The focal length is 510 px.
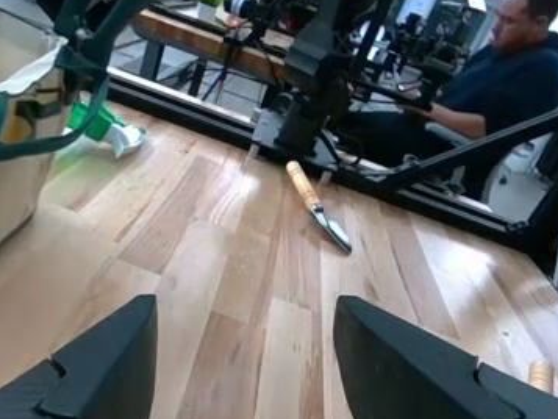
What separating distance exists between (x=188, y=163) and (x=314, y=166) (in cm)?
19.9

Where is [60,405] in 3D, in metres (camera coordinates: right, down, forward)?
(-0.026, 0.024, 0.057)

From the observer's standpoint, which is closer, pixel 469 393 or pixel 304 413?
pixel 469 393

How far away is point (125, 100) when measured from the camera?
0.74 meters

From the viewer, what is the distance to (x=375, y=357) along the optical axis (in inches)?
3.41

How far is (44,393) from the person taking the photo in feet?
0.20

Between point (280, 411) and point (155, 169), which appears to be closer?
point (280, 411)

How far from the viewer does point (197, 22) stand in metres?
1.64

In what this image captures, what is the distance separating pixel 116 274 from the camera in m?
0.37

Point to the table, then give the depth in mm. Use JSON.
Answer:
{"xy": [230, 290], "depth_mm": 414}

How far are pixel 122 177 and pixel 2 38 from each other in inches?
7.88

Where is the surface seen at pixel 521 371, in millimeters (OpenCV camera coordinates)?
(214, 146, 480)

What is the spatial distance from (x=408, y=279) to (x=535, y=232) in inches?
12.46

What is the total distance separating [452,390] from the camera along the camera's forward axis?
68mm

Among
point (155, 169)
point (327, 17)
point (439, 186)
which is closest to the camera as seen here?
point (155, 169)

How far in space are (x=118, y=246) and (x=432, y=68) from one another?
59.56 inches

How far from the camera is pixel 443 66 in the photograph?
1.70 meters

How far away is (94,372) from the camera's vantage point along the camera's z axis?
2.58 inches
